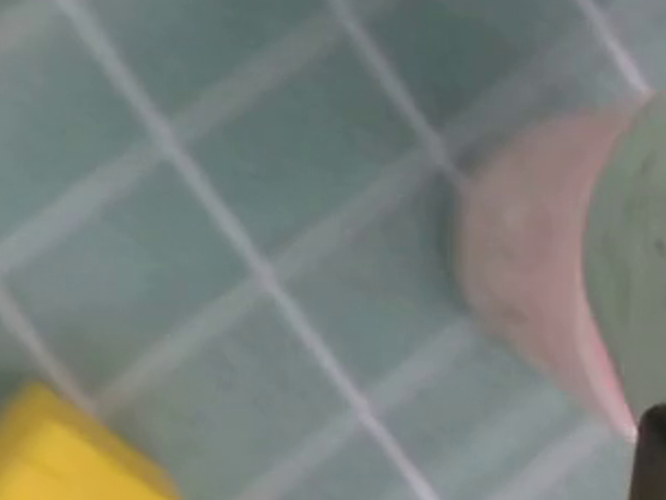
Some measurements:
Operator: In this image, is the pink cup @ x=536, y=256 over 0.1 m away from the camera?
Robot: Yes.
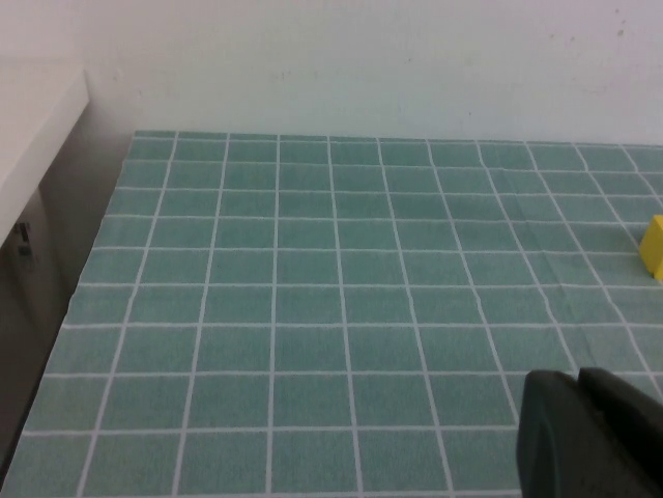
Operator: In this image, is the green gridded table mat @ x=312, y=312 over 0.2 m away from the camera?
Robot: Yes.
